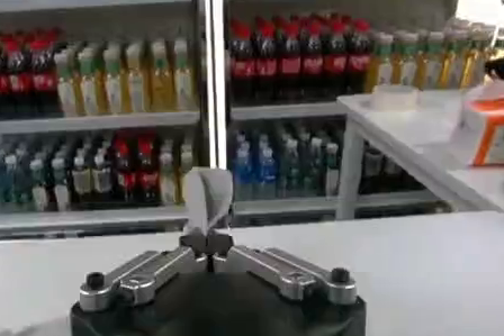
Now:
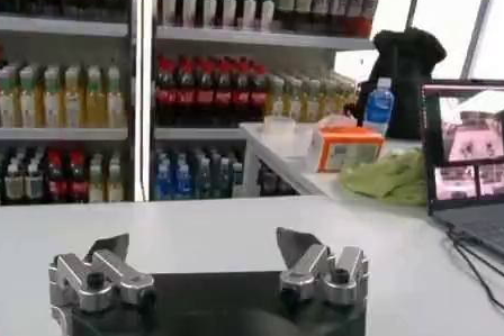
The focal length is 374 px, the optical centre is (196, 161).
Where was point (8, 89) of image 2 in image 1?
[67, 75]
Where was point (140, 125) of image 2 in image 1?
[213, 104]
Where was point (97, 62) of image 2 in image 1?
[162, 35]
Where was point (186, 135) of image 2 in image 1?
[268, 114]
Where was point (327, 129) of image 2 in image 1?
[487, 104]
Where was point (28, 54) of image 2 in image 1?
[89, 33]
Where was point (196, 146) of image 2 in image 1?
[279, 124]
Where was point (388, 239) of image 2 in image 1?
out of view
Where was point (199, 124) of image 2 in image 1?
[284, 99]
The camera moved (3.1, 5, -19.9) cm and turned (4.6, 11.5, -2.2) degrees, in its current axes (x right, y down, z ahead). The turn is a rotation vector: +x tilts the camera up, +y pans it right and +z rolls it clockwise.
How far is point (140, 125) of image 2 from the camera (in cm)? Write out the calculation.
Same point in image 1: (213, 104)
Lens distortion: small
Without the rotation = (213, 104) rotated by (-4.6, -11.5, 2.2) degrees = (139, 133)
Shift in y = 133 - 125 = 8 px, too small to triangulate
Depth by eye ≈ 121.0 cm
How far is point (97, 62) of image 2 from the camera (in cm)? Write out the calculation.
Same point in image 1: (162, 35)
Lens distortion: small
Without the rotation = (162, 35) rotated by (-4.6, -11.5, 2.2) degrees = (90, 61)
Shift in x = 90 - 97 = -7 px, too small to triangulate
Depth by eye ≈ 160.0 cm
